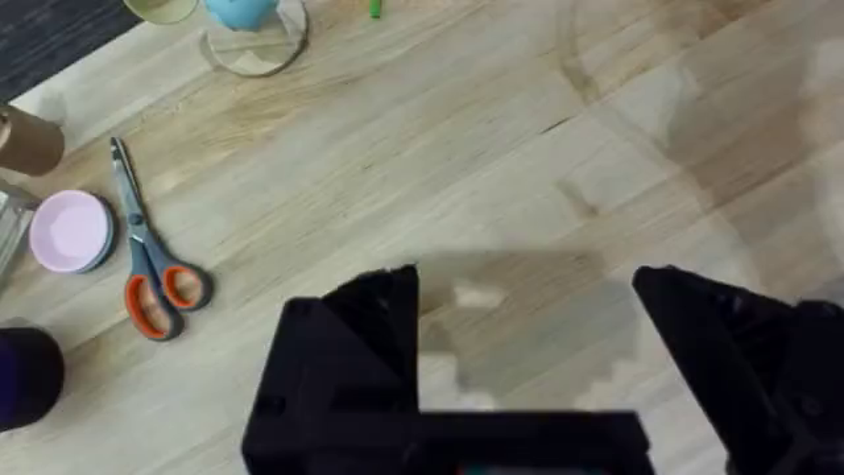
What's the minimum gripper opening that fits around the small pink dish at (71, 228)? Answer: 84 mm.
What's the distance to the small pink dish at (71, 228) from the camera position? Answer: 468 mm.
